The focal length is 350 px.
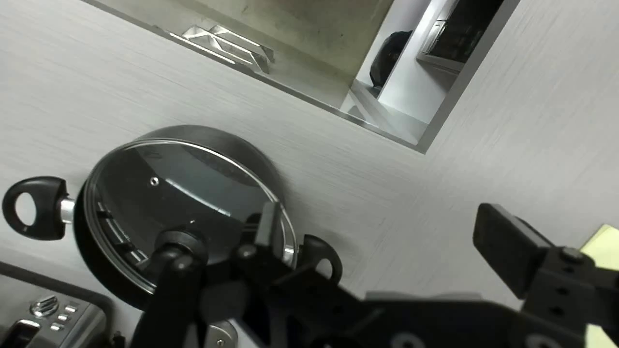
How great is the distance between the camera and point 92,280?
0.57m

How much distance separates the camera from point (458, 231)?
1.734ft

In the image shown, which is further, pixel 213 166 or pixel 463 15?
pixel 463 15

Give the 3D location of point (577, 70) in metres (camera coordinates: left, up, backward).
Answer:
(-0.331, 0.130, -0.440)

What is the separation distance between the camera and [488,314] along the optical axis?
0.300 ft

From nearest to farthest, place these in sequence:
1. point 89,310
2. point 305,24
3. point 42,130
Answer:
point 42,130, point 89,310, point 305,24

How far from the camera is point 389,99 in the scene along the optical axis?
886 millimetres

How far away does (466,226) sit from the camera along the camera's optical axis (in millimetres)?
526

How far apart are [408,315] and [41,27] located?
0.51 meters

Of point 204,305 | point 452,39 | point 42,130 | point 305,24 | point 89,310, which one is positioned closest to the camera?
point 204,305

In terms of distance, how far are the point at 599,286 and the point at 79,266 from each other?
64.1cm

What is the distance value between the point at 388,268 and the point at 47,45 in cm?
54.4

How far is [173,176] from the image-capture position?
436 mm

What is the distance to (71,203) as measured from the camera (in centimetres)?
40.6

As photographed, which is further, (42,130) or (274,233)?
(42,130)

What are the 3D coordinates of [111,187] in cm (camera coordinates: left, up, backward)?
(23.4, -1.4, -41.9)

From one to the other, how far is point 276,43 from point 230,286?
1.22 metres

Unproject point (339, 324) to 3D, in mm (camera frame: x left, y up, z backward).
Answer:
(-7, -34, -80)

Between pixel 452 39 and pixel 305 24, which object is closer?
pixel 452 39

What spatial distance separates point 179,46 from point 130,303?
33.0 centimetres

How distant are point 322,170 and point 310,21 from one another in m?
0.89

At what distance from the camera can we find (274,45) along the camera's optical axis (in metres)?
1.23

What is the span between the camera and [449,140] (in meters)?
0.47
